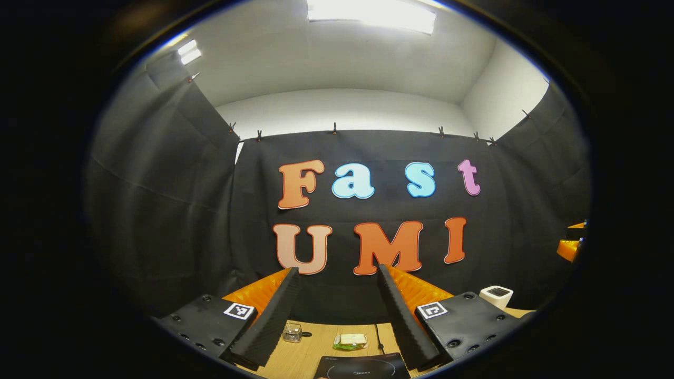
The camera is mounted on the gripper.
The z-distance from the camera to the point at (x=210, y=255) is 21.4 in.
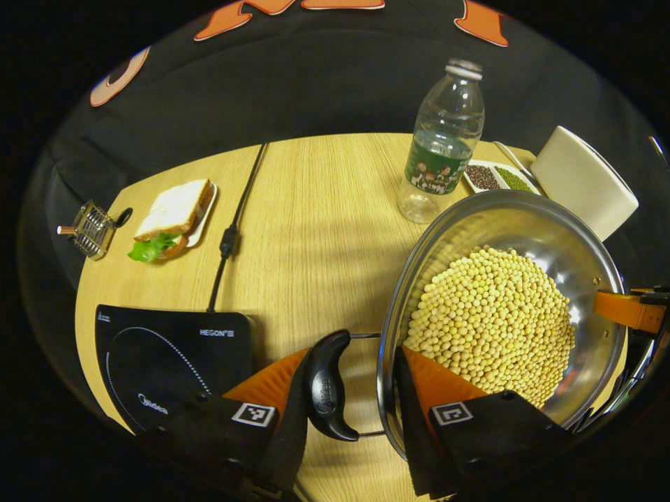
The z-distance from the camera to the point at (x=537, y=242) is 6.1 in.
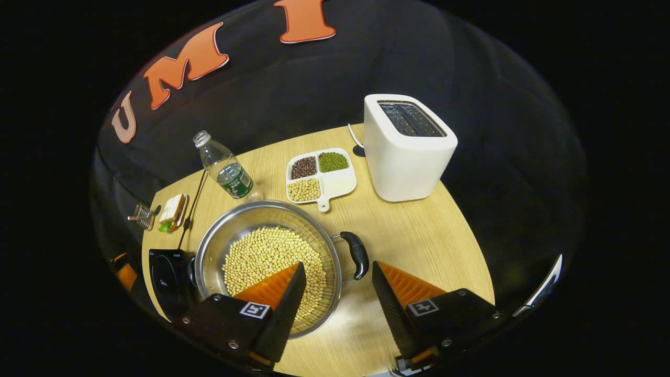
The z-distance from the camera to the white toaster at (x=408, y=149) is 8.0 in.
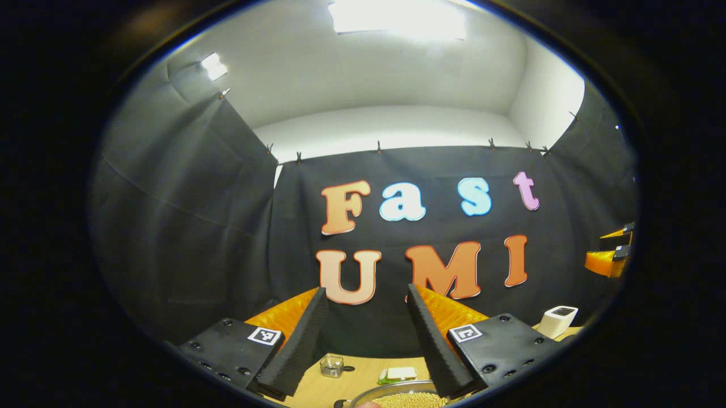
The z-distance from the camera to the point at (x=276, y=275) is 25.2 in.
